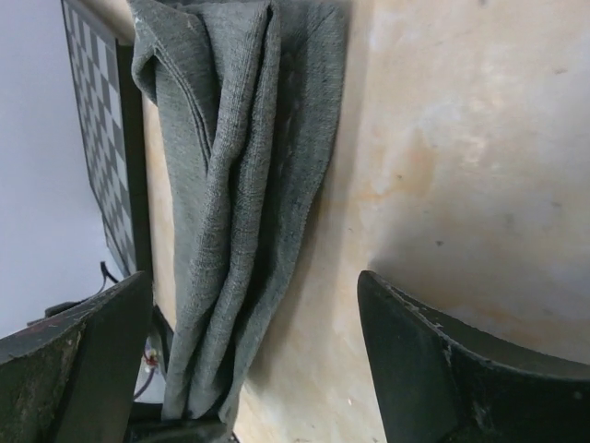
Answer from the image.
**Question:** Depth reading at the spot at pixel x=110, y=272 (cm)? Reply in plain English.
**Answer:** 76.6cm or so.

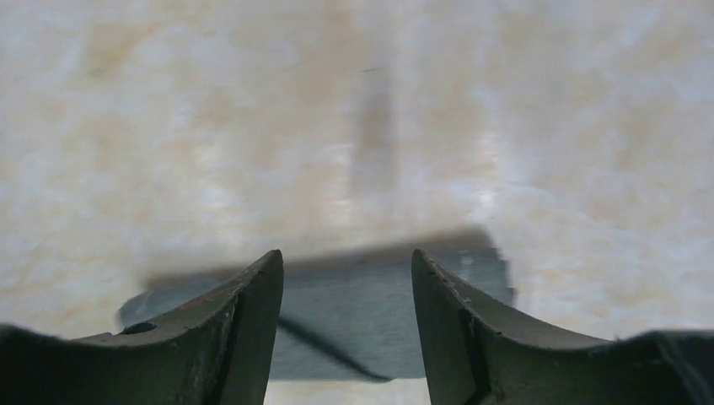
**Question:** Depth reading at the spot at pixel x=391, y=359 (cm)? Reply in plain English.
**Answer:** 25.4cm or so.

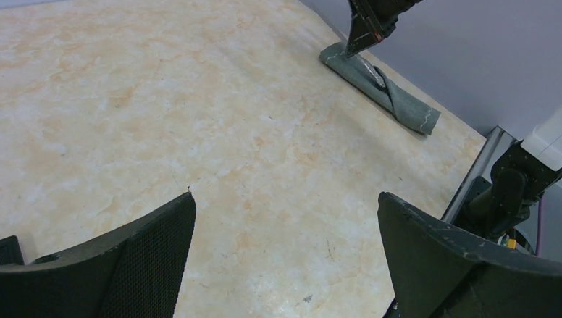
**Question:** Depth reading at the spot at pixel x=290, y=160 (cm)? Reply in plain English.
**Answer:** 46.8cm or so.

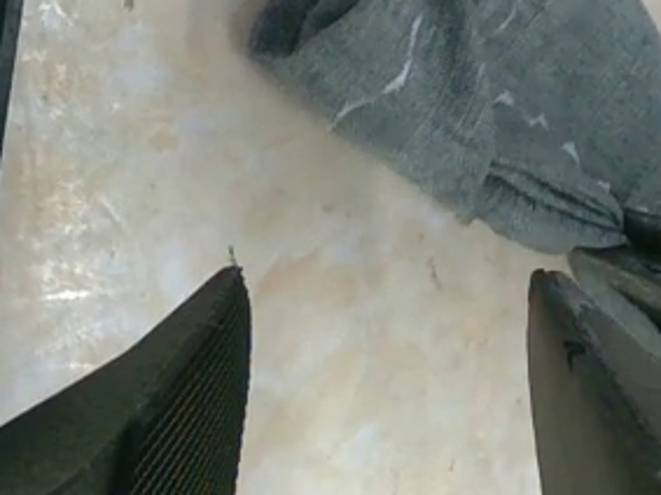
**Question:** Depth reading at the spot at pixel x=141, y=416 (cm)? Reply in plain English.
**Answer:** 9.3cm or so.

